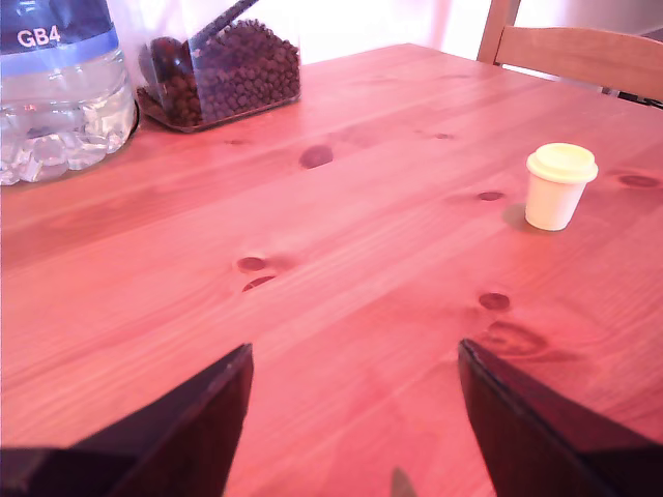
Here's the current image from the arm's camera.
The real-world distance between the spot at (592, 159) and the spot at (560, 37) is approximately 38.9 centimetres.
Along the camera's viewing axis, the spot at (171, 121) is 40.7 centimetres out.
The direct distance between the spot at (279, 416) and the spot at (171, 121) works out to 30.7 centimetres.
